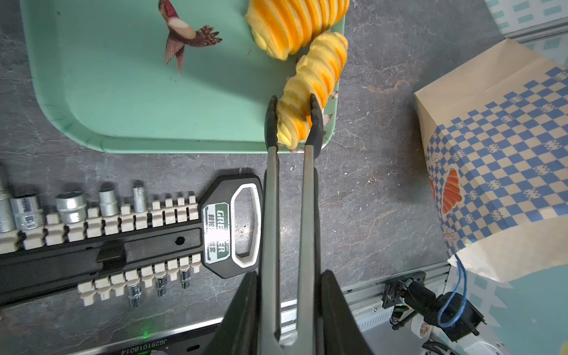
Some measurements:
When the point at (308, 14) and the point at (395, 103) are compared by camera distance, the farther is the point at (395, 103).
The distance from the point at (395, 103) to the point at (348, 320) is 0.426 m.
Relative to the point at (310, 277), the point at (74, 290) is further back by 0.115 m.
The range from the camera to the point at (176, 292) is 0.249 m.
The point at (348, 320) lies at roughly 0.066 m from the camera.
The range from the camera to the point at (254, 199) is 0.266 m.
